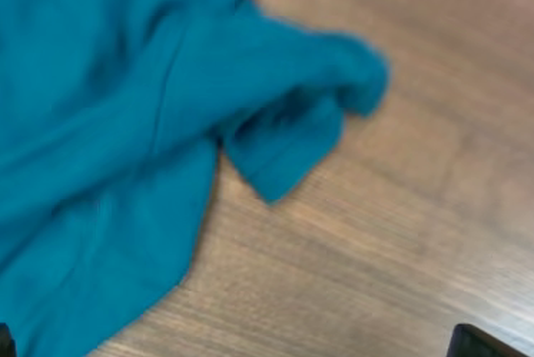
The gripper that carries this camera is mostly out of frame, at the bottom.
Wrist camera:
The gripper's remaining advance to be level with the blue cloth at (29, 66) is 14 centimetres.
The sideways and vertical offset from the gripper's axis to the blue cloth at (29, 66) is 9 centimetres left and 3 centimetres up.
